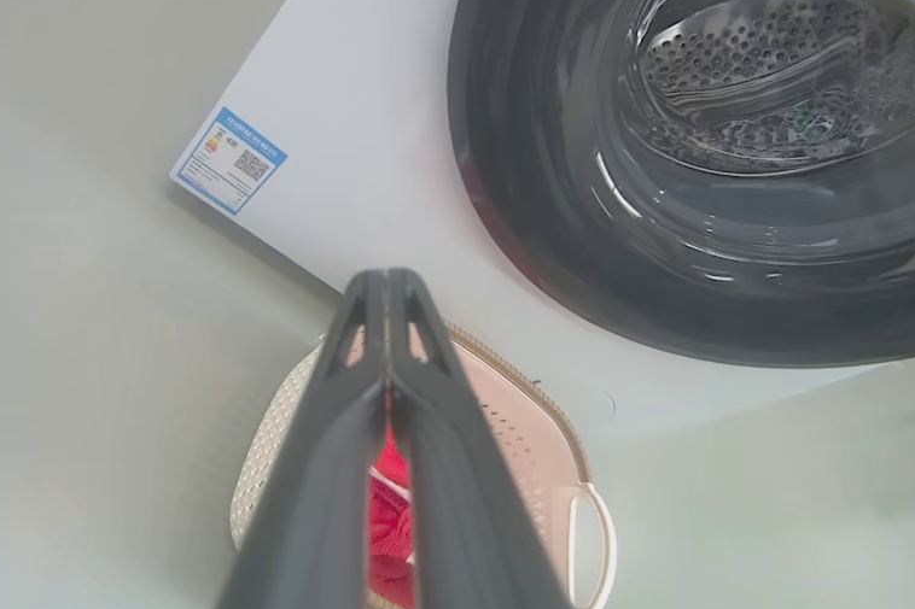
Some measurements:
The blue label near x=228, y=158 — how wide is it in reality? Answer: 7.0 centimeters
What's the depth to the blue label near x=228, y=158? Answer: 54.4 centimeters
